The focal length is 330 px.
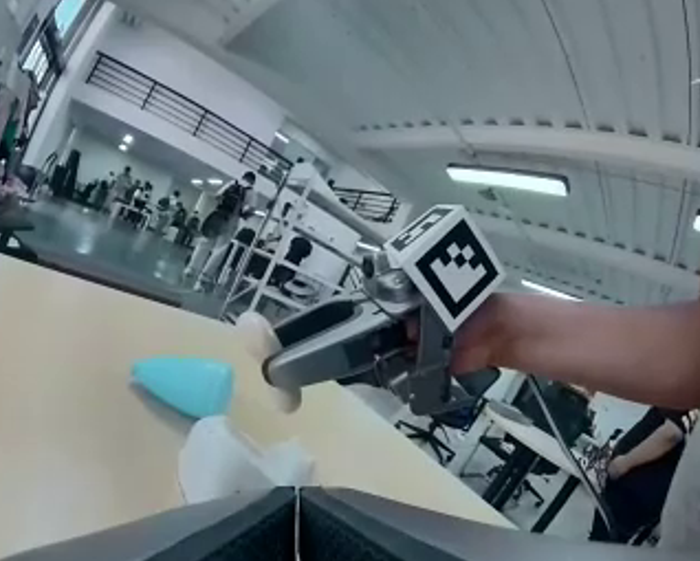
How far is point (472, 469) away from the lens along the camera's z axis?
2926 millimetres

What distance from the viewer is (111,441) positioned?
0.27 m

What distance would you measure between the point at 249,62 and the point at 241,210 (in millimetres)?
1863

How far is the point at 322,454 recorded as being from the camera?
19.04 inches

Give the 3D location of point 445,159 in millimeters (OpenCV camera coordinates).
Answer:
(1106, -1384, 3789)

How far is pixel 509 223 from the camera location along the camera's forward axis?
4.50 meters

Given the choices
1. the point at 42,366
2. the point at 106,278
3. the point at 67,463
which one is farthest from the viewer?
the point at 106,278

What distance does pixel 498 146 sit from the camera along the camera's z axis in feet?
9.44

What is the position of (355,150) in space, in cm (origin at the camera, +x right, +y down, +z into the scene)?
(10.2, -172.8, 439.5)

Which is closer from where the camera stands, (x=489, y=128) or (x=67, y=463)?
(x=67, y=463)

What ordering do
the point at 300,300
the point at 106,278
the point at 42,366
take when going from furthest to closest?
the point at 300,300 → the point at 106,278 → the point at 42,366

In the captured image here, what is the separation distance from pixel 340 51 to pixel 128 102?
4.56m

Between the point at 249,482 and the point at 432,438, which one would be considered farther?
the point at 432,438

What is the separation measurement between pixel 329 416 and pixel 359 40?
2.97 metres

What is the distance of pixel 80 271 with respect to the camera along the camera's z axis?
7.574 feet

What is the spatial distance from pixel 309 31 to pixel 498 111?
1730 millimetres

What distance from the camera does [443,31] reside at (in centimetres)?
212.0

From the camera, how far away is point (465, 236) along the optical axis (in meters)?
0.24

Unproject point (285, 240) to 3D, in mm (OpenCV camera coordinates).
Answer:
(-678, -430, 3499)

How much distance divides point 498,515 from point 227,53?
156.85 inches

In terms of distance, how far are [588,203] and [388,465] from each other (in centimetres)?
370.3

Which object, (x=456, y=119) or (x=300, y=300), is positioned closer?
(x=456, y=119)

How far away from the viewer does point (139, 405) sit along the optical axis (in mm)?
355
